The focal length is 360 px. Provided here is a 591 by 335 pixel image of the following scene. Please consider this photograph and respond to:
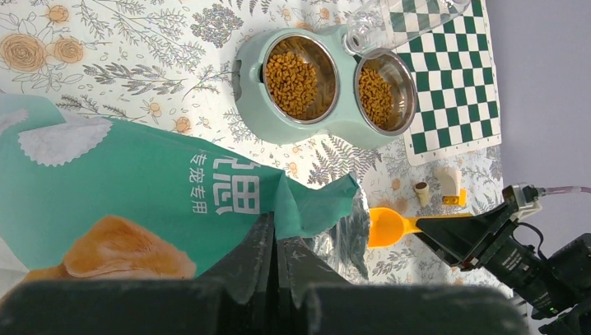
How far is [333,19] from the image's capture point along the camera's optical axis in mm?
574

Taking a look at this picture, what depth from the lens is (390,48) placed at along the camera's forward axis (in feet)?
1.574

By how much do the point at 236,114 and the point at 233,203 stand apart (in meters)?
0.326

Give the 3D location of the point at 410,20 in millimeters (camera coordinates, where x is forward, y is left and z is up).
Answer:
(422, -134, 171)

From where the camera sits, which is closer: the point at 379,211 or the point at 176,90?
the point at 176,90

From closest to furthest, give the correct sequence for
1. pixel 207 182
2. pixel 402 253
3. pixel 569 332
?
1. pixel 207 182
2. pixel 569 332
3. pixel 402 253

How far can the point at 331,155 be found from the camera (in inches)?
21.75

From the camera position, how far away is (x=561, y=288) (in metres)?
0.457

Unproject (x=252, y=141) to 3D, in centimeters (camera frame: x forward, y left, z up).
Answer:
(48.3, 5.9, 3.6)

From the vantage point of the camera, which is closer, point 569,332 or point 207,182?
point 207,182

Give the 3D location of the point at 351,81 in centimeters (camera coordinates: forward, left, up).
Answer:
(51.3, -7.9, 12.3)

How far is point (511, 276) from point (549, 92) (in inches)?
18.54

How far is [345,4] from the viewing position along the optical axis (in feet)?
1.934

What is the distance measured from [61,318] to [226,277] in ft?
0.167

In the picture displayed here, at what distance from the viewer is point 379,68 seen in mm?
577

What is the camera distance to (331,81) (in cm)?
50.6

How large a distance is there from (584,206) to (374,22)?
0.594 m

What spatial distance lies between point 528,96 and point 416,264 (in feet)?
1.511

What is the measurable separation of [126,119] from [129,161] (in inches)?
10.15

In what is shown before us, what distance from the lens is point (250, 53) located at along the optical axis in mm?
456

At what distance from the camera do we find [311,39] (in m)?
0.482

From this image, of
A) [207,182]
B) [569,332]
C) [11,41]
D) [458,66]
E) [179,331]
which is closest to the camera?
[179,331]
